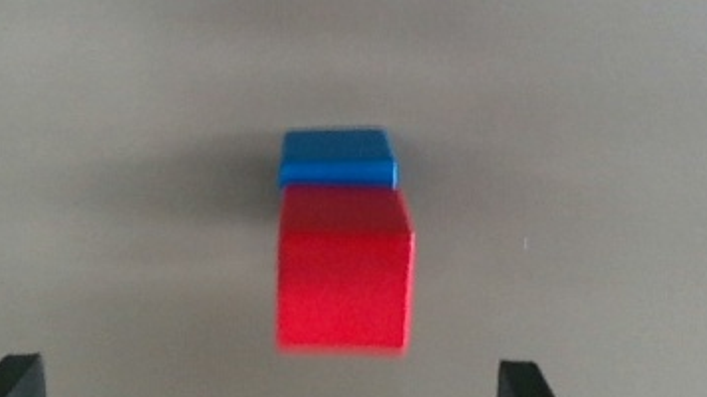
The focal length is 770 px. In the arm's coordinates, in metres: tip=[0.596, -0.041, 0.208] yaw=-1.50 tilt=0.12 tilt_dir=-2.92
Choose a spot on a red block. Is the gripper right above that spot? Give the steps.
Red block: at (348, 241)
Going straight down, the gripper lands at: (292, 118)
Offset right in the picture ≈ 0.020 m
Offset up in the picture ≈ -0.016 m
Picture right, in the arm's axes = (cos(yaw), sin(yaw)) = (cos(-1.50), sin(-1.50)) = (0.071, -0.997)
Picture up, in the arm's axes = (-sin(yaw), cos(yaw)) = (0.997, 0.071)
Move = offset right * picture right + offset up * picture up = 0.020 * (0.071, -0.997) + (-0.016) * (0.997, 0.071) = (-0.015, -0.021) m
Goal = tip + move = (0.596, -0.041) + (-0.015, -0.021) = (0.581, -0.062) m
Length of the move = sqrt((-0.015)^2 + (-0.021)^2) = 0.026 m
Lined up (within 0.02 m)? 0.026 >= 0.02, so no
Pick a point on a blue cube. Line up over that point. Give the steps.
Blue cube: at (320, 157)
Going straight down, the gripper lands at: (292, 118)
Offset right in the picture ≈ 0.012 m
Offset up in the picture ≈ -0.009 m
Picture right, in the arm's axes = (cos(yaw), sin(yaw)) = (cos(-1.50), sin(-1.50)) = (0.071, -0.997)
Picture up, in the arm's axes = (-sin(yaw), cos(yaw)) = (0.997, 0.071)
Move = offset right * picture right + offset up * picture up = 0.012 * (0.071, -0.997) + (-0.009) * (0.997, 0.071) = (-0.008, -0.013) m
Goal = tip + move = (0.596, -0.041) + (-0.008, -0.013) = (0.588, -0.054) m
Length of the move = sqrt((-0.008)^2 + (-0.013)^2) = 0.015 m
Lined up to begin with (within 0.02 m)? 0.015 < 0.02, so yes
